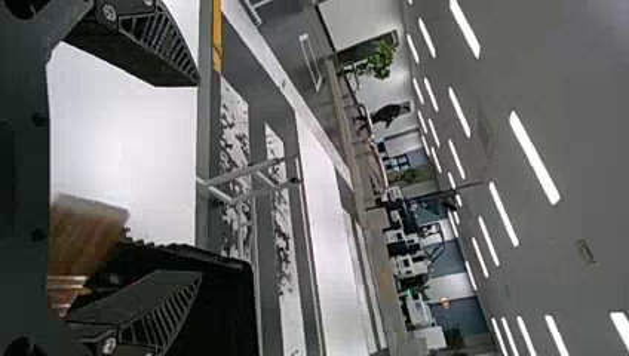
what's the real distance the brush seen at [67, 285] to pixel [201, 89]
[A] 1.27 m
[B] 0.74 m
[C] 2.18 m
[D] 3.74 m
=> [C] 2.18 m
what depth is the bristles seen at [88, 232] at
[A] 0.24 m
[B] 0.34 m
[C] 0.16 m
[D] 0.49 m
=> [A] 0.24 m
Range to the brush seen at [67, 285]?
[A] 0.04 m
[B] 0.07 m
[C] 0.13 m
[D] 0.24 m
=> [D] 0.24 m
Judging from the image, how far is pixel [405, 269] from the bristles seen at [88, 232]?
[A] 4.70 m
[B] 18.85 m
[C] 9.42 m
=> [C] 9.42 m
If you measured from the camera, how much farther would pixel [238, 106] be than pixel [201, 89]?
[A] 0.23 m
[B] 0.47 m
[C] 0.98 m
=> [B] 0.47 m
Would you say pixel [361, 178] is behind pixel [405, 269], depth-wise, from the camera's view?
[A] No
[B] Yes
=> [A] No
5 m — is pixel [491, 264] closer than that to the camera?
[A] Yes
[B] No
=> [B] No
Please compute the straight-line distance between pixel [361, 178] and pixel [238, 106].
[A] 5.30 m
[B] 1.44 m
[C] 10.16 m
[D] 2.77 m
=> [A] 5.30 m
